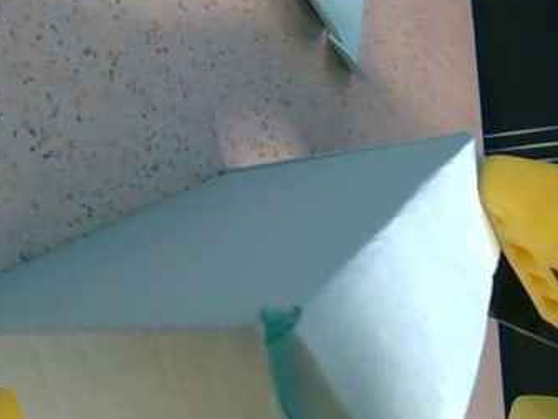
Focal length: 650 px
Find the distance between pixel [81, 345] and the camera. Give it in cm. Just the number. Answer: 11.1
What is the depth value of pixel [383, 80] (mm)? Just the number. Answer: 452
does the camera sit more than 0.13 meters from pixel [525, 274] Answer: Yes.
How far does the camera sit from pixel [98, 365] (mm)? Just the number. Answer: 111
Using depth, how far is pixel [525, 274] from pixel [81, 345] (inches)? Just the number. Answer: 6.3
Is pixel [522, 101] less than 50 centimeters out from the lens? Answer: No.
